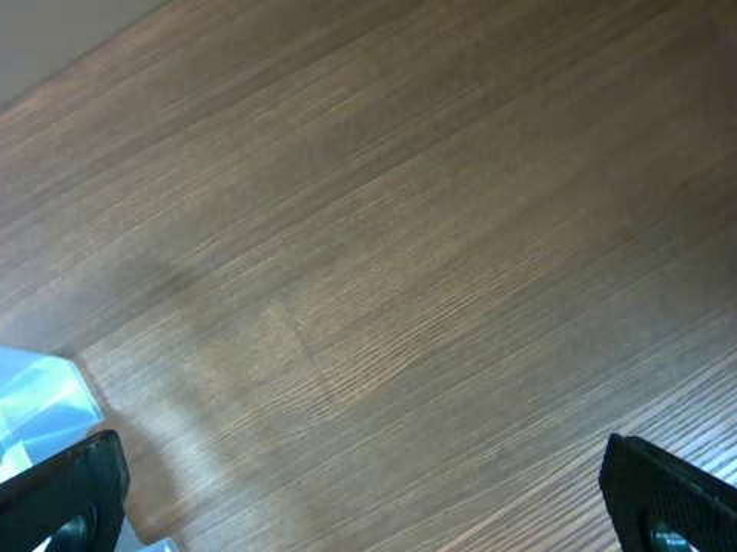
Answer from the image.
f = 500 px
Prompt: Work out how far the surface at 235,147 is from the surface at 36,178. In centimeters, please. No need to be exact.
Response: approximately 18 cm

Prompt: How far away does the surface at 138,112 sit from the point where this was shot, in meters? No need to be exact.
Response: approximately 0.44 m

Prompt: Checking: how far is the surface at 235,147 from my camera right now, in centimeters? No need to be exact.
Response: approximately 42 cm

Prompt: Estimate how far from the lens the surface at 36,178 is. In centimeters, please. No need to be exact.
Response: approximately 44 cm

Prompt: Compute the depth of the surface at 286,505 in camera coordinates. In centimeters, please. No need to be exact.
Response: approximately 37 cm

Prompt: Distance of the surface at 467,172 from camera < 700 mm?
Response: yes

